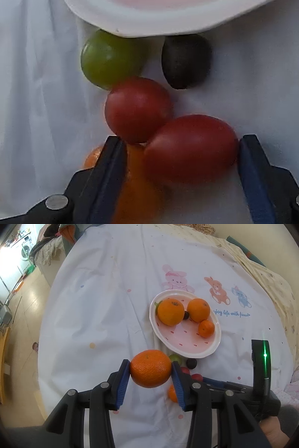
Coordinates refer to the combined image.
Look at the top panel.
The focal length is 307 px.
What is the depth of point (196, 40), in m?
0.126
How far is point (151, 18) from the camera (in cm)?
12.8
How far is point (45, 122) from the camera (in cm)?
17.6
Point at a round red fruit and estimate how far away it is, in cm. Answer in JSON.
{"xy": [139, 109], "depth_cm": 13.1}
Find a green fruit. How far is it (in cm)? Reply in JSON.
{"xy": [111, 57], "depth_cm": 14.3}
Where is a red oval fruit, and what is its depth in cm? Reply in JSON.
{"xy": [192, 156], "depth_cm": 11.1}
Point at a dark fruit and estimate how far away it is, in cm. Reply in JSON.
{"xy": [186, 60], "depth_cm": 12.7}
